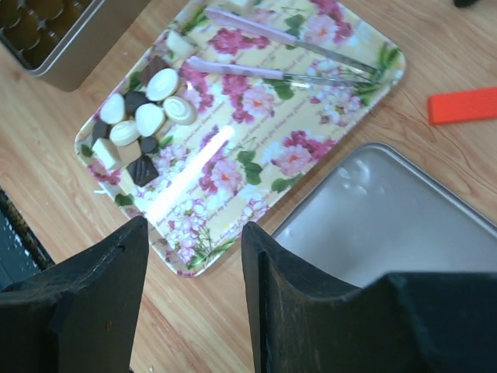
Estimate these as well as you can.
Question: To drag the chocolate at (140, 169) toward the centre of the photo, which way should it be pulled, left or right?
Answer: right

Question: If the chocolate at (140, 169) were slid sideways to the nearer side edge of the photo, which edge would it reach, left or right?
Answer: left

